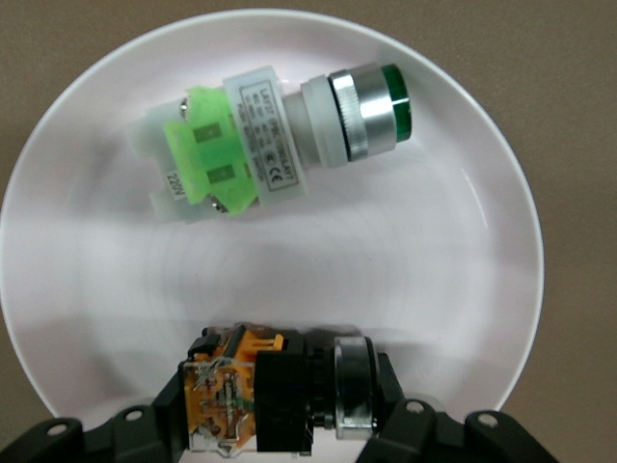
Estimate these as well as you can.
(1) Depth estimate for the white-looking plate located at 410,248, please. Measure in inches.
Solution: 6 in.
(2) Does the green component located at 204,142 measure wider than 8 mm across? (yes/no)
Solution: Yes.
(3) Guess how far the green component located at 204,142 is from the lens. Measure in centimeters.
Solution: 10 cm.
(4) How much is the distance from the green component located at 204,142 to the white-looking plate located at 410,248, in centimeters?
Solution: 8 cm.
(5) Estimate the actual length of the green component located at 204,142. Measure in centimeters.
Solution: 3 cm.
